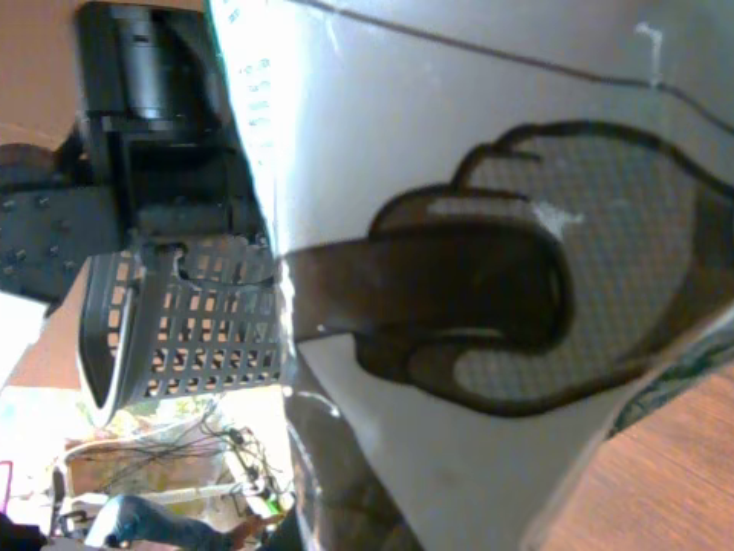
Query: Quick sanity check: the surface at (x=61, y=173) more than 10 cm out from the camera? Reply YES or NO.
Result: YES
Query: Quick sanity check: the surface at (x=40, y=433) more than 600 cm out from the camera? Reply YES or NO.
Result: NO
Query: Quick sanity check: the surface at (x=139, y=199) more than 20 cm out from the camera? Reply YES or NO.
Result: YES
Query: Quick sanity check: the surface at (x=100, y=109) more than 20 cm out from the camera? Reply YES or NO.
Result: YES
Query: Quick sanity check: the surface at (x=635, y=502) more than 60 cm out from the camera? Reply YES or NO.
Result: NO
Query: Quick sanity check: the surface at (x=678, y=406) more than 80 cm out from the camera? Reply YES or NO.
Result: NO
